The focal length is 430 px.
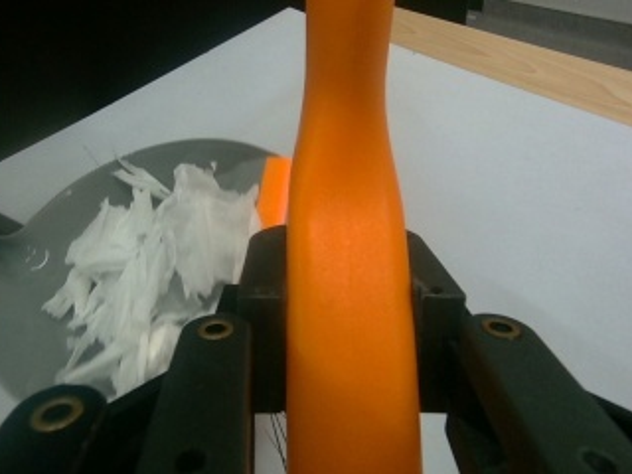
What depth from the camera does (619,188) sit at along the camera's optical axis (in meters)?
0.28

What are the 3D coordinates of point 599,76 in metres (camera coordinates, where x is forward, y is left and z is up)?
(0.381, -0.244, 0.139)

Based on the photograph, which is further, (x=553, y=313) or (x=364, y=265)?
(x=553, y=313)

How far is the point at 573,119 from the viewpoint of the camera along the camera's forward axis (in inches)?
12.69

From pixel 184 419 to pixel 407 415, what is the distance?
39mm

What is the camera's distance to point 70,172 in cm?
37.0

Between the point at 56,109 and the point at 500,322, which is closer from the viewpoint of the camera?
the point at 500,322

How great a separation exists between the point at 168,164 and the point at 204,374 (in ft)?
0.77

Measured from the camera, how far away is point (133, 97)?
0.43m

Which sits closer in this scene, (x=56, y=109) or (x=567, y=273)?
(x=567, y=273)

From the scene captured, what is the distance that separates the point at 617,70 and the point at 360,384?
0.43 meters

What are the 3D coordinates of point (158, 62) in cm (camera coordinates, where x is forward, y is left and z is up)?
(47.0, 17.6, 19.6)

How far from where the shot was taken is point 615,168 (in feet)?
0.94

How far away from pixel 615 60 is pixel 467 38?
4.433 ft

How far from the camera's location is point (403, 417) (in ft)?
0.24

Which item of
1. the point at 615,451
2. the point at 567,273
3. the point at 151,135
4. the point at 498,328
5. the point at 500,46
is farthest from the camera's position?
the point at 500,46

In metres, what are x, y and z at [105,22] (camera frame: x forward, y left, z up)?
(0.423, 0.214, 0.218)

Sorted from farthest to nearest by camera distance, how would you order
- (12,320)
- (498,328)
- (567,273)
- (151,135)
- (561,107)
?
(151,135), (561,107), (567,273), (12,320), (498,328)

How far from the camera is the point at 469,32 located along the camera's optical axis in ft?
1.50

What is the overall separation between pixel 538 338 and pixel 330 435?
37mm

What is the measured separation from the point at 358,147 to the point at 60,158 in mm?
390

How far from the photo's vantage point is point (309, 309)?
7.7cm

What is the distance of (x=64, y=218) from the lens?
253mm
